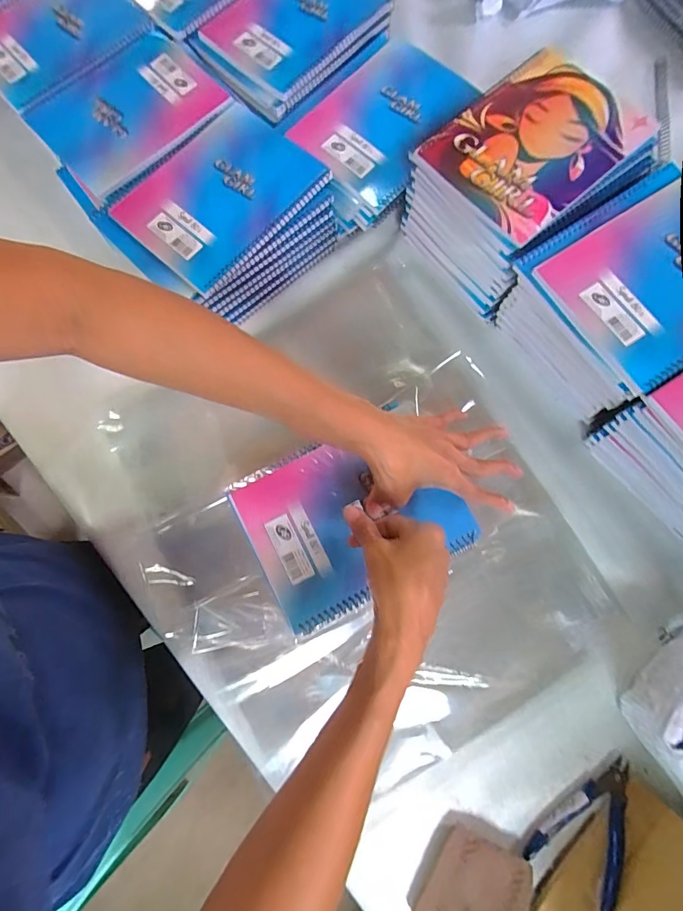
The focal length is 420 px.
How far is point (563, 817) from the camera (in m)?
0.369
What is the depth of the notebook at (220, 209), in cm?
45.5
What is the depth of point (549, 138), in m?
0.411
